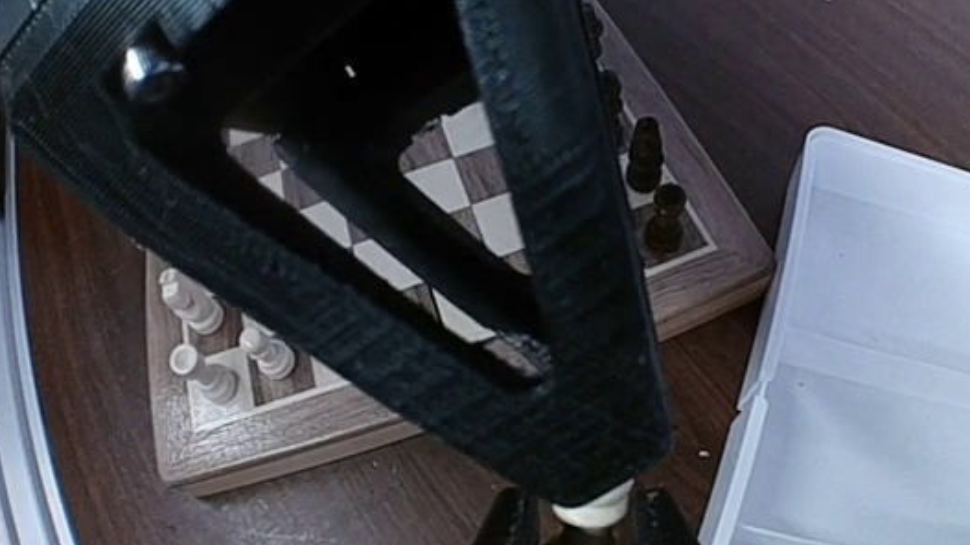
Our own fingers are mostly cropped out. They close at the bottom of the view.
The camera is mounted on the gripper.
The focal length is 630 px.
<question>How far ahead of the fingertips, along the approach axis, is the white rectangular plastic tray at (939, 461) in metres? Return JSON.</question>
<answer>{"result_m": 0.09}</answer>
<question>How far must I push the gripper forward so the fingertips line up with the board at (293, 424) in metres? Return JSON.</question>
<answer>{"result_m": 0.10}</answer>
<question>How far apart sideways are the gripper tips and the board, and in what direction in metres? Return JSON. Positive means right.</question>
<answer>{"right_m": -0.11}</answer>
